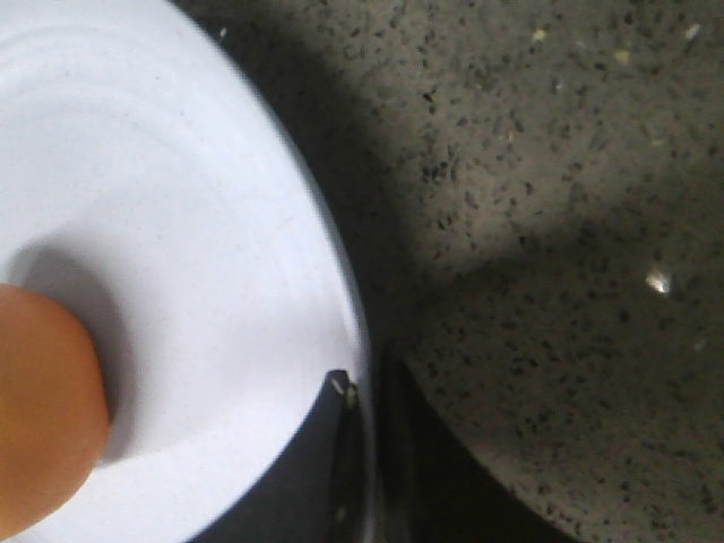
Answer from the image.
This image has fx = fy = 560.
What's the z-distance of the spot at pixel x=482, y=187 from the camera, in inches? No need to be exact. 5 in
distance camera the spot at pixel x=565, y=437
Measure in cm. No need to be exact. 12 cm
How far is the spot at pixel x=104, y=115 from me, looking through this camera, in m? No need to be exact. 0.15 m
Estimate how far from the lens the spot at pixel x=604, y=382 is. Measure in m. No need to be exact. 0.12 m
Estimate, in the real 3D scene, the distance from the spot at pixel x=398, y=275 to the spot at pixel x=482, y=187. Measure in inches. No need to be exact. 1 in
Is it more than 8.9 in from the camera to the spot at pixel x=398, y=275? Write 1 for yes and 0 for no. 0
